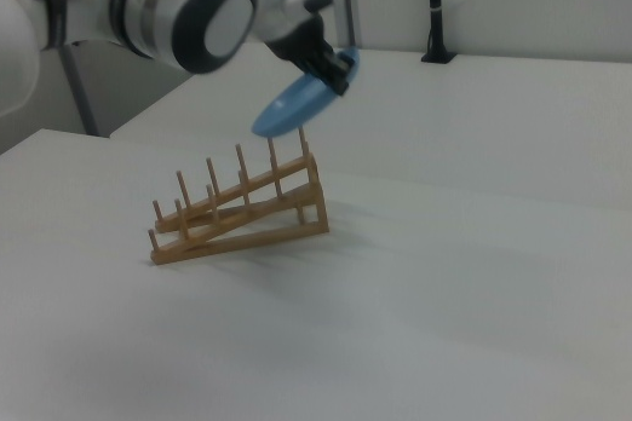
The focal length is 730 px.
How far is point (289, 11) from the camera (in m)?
0.815
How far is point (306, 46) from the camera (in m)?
0.879
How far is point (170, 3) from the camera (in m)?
0.720
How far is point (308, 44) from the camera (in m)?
0.877
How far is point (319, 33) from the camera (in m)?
0.883
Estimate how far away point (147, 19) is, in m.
0.738
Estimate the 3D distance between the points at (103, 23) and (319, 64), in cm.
27.3
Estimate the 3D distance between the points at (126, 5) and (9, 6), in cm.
18.5
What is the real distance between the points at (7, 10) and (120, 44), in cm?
22.0
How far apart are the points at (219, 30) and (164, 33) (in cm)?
5.5
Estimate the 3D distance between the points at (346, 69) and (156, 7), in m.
0.265
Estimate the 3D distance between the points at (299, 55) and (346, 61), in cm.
6.2
